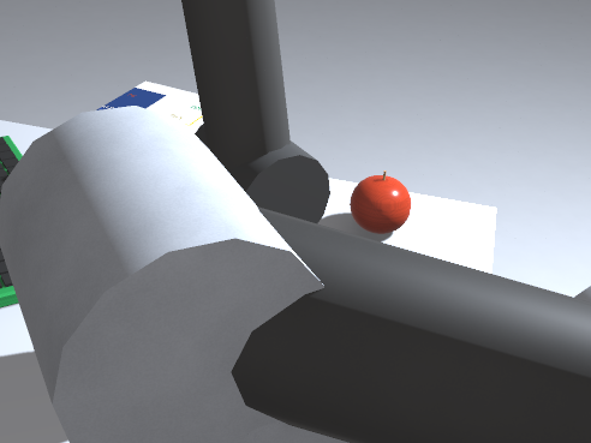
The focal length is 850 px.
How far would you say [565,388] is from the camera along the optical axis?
27.1 centimetres

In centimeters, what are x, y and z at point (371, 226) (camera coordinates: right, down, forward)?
(7.5, 0.5, 84.1)

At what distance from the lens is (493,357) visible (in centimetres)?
27.1

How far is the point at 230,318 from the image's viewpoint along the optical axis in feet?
0.86

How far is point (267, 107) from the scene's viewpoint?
1.761ft

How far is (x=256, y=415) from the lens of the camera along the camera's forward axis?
11.38 inches

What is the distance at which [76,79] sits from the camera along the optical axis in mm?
2753

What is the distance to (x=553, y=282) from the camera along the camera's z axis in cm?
194.3

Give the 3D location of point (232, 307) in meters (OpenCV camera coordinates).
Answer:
(-0.019, 0.026, 0.260)

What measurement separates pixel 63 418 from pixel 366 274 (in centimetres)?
10.4

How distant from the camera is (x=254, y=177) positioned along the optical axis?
544 millimetres

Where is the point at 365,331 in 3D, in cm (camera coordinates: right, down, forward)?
(2.2, 3.5, 27.0)

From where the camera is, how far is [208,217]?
10.04 inches
